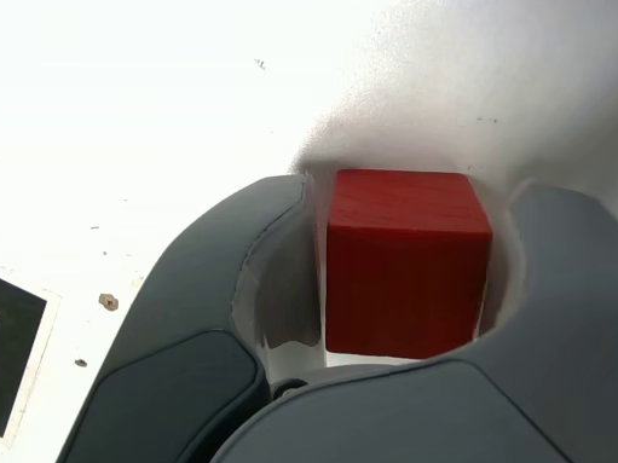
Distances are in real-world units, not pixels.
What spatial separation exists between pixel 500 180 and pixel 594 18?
0.049 m

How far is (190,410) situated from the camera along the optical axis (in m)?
0.065

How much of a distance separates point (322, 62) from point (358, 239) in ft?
0.183

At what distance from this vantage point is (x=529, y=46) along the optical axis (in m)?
0.128

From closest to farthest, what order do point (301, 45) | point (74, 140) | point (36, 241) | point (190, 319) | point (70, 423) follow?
point (190, 319), point (301, 45), point (74, 140), point (36, 241), point (70, 423)

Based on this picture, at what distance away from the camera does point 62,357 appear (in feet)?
0.666

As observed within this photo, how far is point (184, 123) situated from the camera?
0.489 feet

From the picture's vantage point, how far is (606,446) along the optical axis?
5.2cm

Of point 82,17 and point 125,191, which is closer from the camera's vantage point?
point 82,17

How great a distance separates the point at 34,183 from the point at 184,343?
0.408 feet

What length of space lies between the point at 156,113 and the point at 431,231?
0.306 ft

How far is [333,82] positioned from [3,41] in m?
0.103

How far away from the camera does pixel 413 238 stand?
11.3 centimetres

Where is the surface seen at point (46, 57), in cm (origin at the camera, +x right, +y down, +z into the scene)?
(-8.1, -5.4, 14.4)

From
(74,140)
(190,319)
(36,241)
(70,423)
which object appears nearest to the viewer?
(190,319)

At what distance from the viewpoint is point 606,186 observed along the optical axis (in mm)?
143

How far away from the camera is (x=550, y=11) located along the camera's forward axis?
0.123m

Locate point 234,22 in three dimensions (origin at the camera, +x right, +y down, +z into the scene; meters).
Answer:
(-0.021, -0.060, 0.133)

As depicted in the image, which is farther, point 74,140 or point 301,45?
point 74,140

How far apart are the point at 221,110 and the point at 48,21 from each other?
0.057 m

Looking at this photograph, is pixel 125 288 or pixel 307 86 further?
pixel 125 288

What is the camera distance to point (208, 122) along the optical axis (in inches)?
5.82

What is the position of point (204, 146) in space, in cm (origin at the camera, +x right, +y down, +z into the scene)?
(-3.3, -2.7, 15.2)
